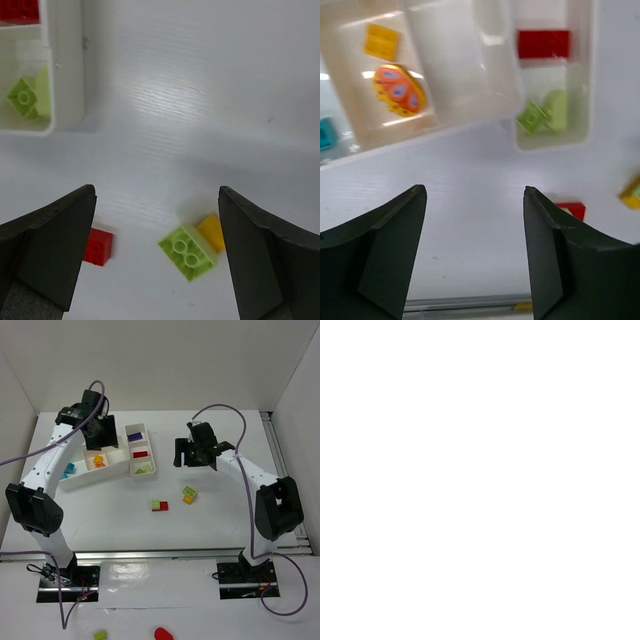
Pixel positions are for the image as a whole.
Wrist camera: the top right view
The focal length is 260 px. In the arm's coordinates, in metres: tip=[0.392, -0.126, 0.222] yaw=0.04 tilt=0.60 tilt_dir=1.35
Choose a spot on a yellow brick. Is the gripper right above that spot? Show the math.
Yellow brick: pixel (381, 41)
Where the gripper would land: (449, 127)
Offset right in the image ≈ -0.072 m
Offset up in the image ≈ 0.100 m
Image right, in the arm's axes = (cos(yaw), sin(yaw)) = (cos(0.04), sin(0.04)) = (0.999, 0.040)
Image up, in the arm's axes = (-sin(yaw), cos(yaw)) = (-0.040, 0.999)
Move = offset right * image right + offset up * image up = -0.072 * (0.999, 0.040) + 0.100 * (-0.040, 0.999) = (-0.076, 0.097) m
Goal = tip + move = (0.392, -0.126) + (-0.076, 0.097) = (0.316, -0.029) m
Length of the move = sqrt((-0.076)^2 + 0.097^2) = 0.123 m
Lined up (within 0.02 m)? 0.123 >= 0.02, so no
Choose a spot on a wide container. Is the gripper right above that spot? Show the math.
Wide container: pixel (447, 80)
Where the gripper would land: (449, 127)
Offset right in the image ≈ -0.001 m
Offset up in the image ≈ 0.060 m
Image right, in the arm's axes = (cos(yaw), sin(yaw)) = (cos(0.04), sin(0.04)) = (0.999, 0.040)
Image up, in the arm's axes = (-sin(yaw), cos(yaw)) = (-0.040, 0.999)
Move = offset right * image right + offset up * image up = -0.001 * (0.999, 0.040) + 0.060 * (-0.040, 0.999) = (-0.003, 0.060) m
Goal = tip + move = (0.392, -0.126) + (-0.003, 0.060) = (0.389, -0.066) m
Length of the move = sqrt((-0.003)^2 + 0.060^2) = 0.060 m
Lined up (within 0.02 m)? 0.060 >= 0.02, so no
